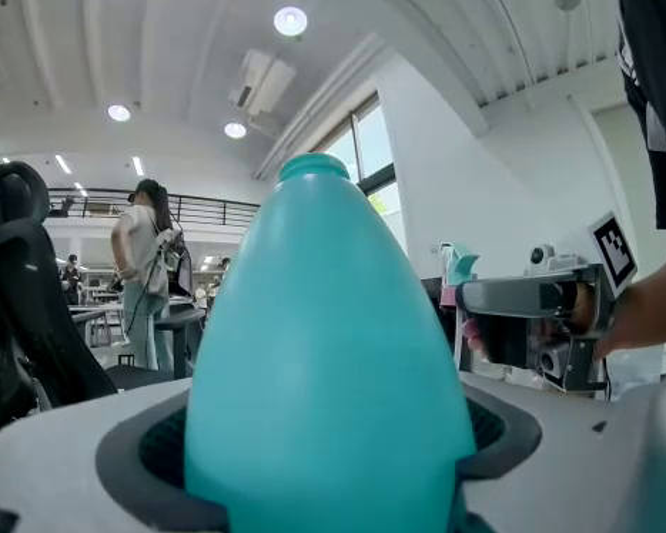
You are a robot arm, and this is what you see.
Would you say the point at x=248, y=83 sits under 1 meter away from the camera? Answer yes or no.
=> No.
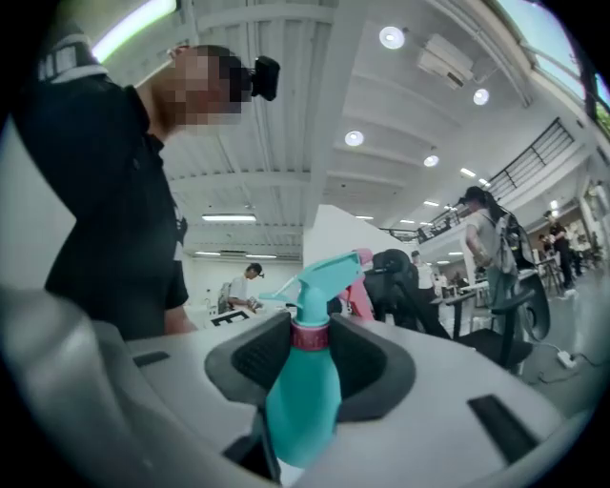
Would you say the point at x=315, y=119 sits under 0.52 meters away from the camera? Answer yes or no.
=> No.
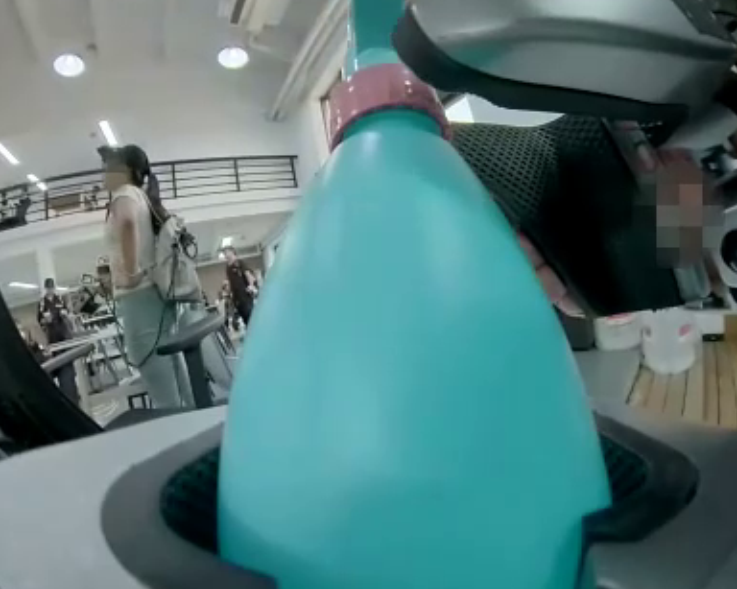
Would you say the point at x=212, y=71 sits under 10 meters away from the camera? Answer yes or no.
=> Yes.
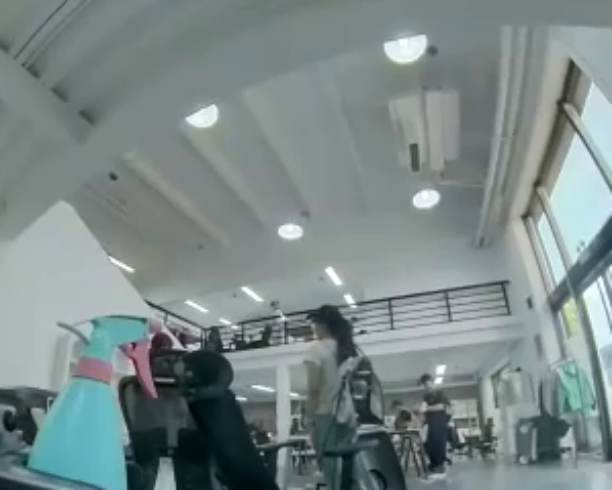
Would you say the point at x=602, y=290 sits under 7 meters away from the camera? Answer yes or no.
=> Yes.
